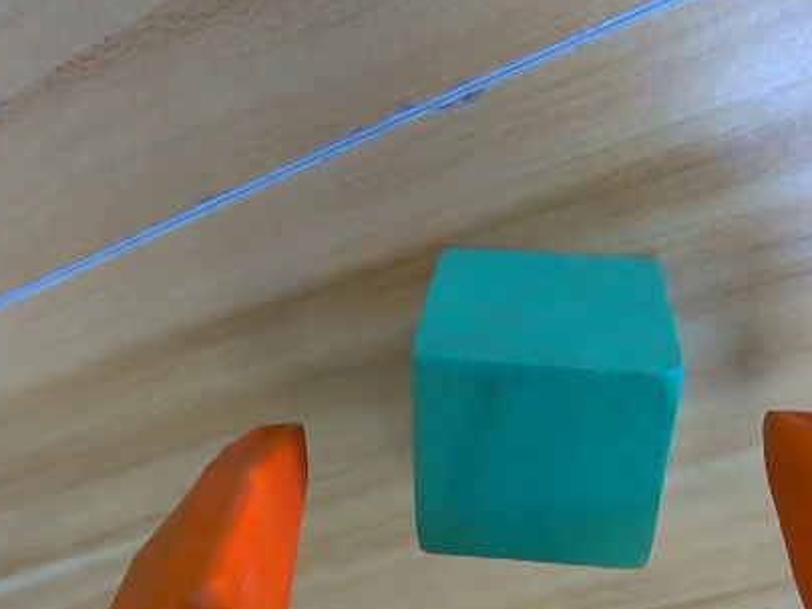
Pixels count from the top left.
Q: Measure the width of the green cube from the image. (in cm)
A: 3.9cm
